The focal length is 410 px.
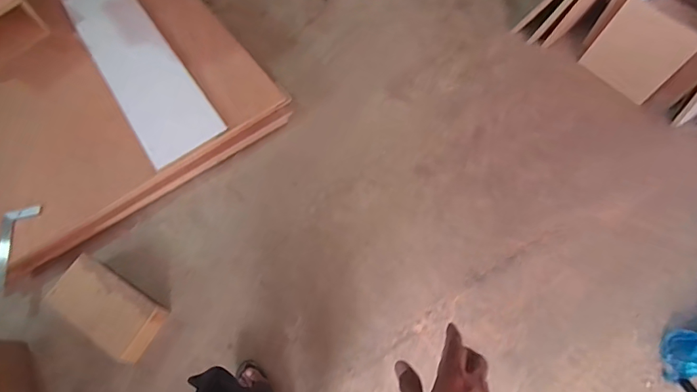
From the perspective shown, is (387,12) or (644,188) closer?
(644,188)

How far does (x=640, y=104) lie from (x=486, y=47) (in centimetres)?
63.3

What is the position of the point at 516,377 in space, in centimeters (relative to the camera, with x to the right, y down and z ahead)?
(50.7, 55.0, 134.3)

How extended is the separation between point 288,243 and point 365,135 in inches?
20.99

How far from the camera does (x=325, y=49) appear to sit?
190.6 centimetres

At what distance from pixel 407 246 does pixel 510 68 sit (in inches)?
38.35

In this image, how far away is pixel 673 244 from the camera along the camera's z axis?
1.536 meters

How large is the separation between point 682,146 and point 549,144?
1.629ft

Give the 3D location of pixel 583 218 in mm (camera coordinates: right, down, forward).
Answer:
(799, 72, 1504)

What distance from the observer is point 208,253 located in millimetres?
1466

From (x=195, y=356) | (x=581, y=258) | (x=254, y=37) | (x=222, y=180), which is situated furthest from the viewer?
(x=254, y=37)

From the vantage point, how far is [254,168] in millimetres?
1648

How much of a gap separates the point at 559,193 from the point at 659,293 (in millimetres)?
437

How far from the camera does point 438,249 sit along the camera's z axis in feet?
4.811

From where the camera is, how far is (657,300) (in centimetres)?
148.3

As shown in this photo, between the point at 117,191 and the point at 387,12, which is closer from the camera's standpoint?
the point at 117,191

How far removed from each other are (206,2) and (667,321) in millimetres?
2299

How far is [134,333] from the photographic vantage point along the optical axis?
1245 millimetres

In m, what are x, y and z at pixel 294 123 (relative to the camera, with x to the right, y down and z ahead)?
(-0.231, -0.305, 1.696)

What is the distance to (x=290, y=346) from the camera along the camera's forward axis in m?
1.334

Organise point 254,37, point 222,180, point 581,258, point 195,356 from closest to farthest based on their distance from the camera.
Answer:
point 195,356 → point 581,258 → point 222,180 → point 254,37

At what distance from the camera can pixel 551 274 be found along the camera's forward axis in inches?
56.48
